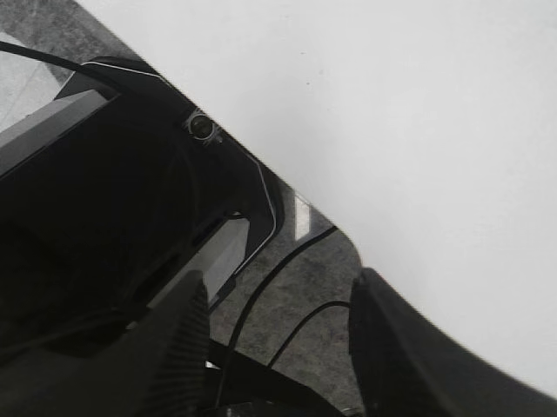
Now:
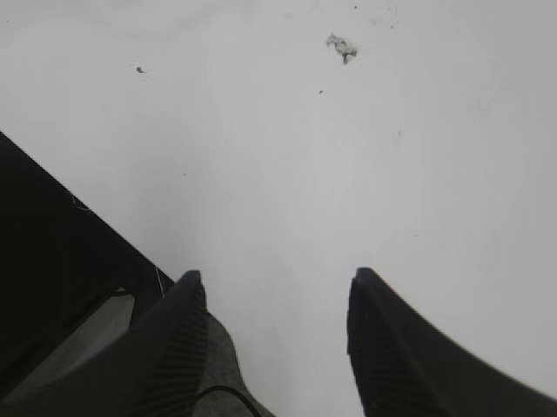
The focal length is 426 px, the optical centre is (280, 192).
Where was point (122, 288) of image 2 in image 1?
[238, 212]
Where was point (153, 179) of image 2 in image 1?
[274, 89]
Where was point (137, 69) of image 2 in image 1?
out of view
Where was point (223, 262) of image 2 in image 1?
[348, 175]
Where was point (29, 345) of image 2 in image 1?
[164, 260]
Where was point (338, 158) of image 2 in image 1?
[481, 50]
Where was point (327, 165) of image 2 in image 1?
[467, 60]
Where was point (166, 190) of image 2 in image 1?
[287, 100]
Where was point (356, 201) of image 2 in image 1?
[502, 101]
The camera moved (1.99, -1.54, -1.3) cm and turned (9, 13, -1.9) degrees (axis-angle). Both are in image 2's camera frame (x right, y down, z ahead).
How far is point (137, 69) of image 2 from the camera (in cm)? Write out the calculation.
Match in image 1: out of view, so can't triangulate
Depth ≈ 28.3 cm
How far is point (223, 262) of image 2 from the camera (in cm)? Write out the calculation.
Match in image 1: (348, 175)
Lens distortion: small
Without the rotation = (348, 175) rotated by (-9, -13, 1.9) degrees = (250, 243)
Shift in x = 250 - 223 = 27 px
Pixels from centre = 250 - 280 = -30 px
Depth = (focal length · move right - pixels from centre · move ahead) / shift = (426 · 1.99 - (-30) · (-1.3)) / 27 = (847.74 - 39) / 27 = 808.74 / 27 = 30.0 cm
